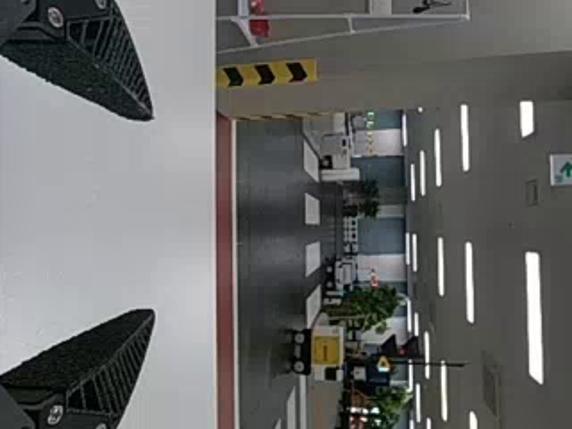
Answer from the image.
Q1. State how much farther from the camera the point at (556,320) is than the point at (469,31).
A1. 1.24 m

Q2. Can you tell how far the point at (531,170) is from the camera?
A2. 3.72 m

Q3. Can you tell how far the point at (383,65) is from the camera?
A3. 2.11 m

